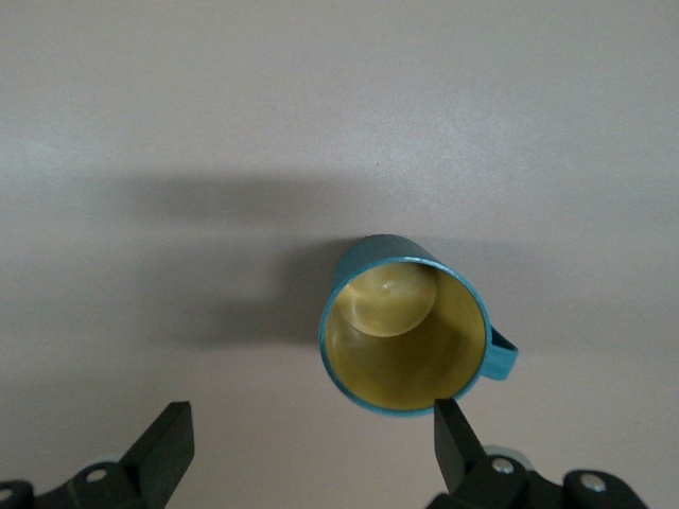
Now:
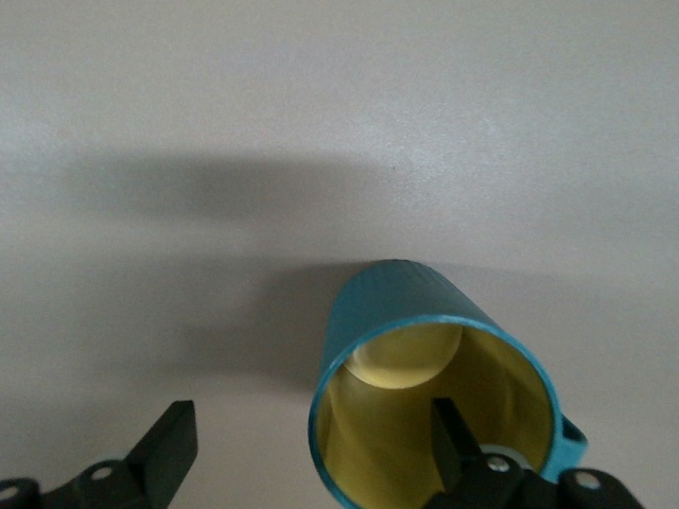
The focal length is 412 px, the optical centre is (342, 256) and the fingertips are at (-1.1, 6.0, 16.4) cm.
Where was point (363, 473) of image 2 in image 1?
[366, 385]
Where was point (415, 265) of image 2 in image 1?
[396, 237]
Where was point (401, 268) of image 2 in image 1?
[385, 239]
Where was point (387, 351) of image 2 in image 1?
[378, 307]
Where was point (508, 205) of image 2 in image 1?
[467, 189]
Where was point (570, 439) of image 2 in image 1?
[501, 347]
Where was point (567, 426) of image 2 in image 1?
[497, 336]
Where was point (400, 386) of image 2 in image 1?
[391, 334]
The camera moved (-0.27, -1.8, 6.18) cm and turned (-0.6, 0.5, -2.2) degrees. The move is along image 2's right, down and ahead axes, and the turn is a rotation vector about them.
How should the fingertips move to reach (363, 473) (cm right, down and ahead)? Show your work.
Match in image 1: (366, 385)
Lens distortion: small
Corrected for the turn = (366, 385) rotated by (0.6, -0.5, 2.2) degrees = (357, 381)
Parallax in y = 381 - 473 = -92 px
Pixels from centre = 381 - 256 = 125 px
Depth = (focal length * move down - pixels from centre * move ahead) / parallax = (412 * (-1.8) - 125 * 6.18) / (-92) = (-741.6 - 772.5) / (-92) = -1514.1 / (-92) = 16.5 cm
Right of the camera = (x - centre x) * depth / focal length = (363 - 342) * 16.5 / 412 = 0.8 cm
Down from the camera = (y - centre y) * depth / focal length = (473 - 256) * 16.5 / 412 = 8.7 cm
From the fingertips = (right, down, depth) - fingertips = (0.8, 8.7, 16.5) - (-1.1, 6.0, 16.4) = (1.9, 2.7, 0.1) cm
Between the fingers? no
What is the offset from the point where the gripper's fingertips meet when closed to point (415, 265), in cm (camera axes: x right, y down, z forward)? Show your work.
Match in image 1: (396, 237)
Lens distortion: small
Corrected for the turn = (396, 237) rotated by (0.6, -0.5, 2.2) degrees = (393, 235)
Parallax in y = 235 - 265 = -30 px
Pixels from centre = 235 - 256 = -21 px
Depth = (focal length * move down - pixels from centre * move ahead) / parallax = (412 * (-1.8) - (-21) * 6.18) / (-30) = (-741.6 - (-129.78)) / (-30) = -611.82 / (-30) = 20.4 cm
Right of the camera = (x - centre x) * depth / focal length = (415 - 342) * 20.4 / 412 = 3.6 cm
Down from the camera = (y - centre y) * depth / focal length = (265 - 256) * 20.4 / 412 = 0.4 cm
From the fingertips = (right, down, depth) - fingertips = (3.6, 0.4, 20.4) - (-1.1, 6.0, 16.4) = (4.7, -5.6, 4.0) cm
Between the fingers? no
